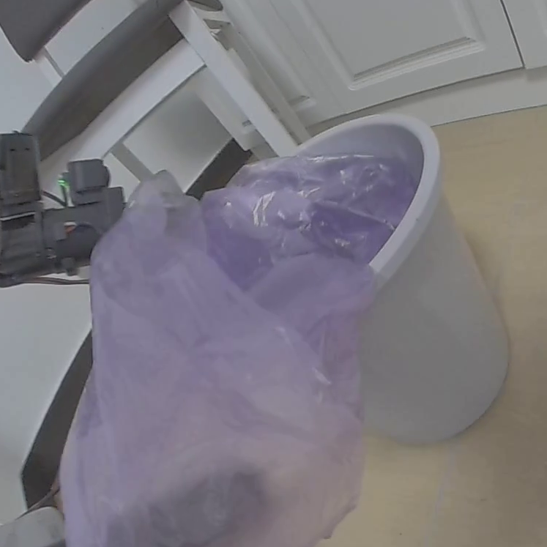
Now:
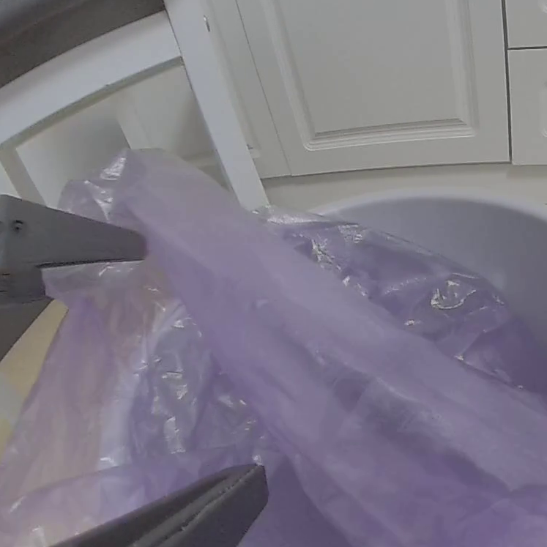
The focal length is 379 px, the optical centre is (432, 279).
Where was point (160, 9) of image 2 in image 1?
[180, 37]
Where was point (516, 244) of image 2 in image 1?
[407, 148]
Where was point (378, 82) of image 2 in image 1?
[390, 20]
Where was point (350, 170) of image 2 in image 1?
[390, 100]
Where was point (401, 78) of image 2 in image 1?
[407, 13]
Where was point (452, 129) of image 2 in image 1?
[464, 47]
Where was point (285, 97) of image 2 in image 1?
[321, 51]
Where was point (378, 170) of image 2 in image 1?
[413, 95]
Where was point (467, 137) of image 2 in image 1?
[478, 51]
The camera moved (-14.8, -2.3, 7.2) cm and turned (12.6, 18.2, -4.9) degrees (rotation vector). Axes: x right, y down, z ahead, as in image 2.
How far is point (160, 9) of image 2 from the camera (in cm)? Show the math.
In image 1: (180, 37)
Lens distortion: too large to triangulate
Depth ~ 20.5 cm
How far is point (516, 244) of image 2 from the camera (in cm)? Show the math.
In image 1: (407, 148)
Lens distortion: small
With the camera's turn undone = (407, 148) rotated by (-12.6, -18.2, 4.9) degrees = (292, 224)
Shift in x = 292 - 516 = -224 px
Pixels from centre = 292 - 432 = -140 px
Depth = (focal length * move right - pixels from centre * move ahead) / shift = (379 * (-14.8) - (-140) * 7.2) / (-224) = (-5609.2 - (-1008)) / (-224) = -4601.2 / (-224) = 20.5 cm
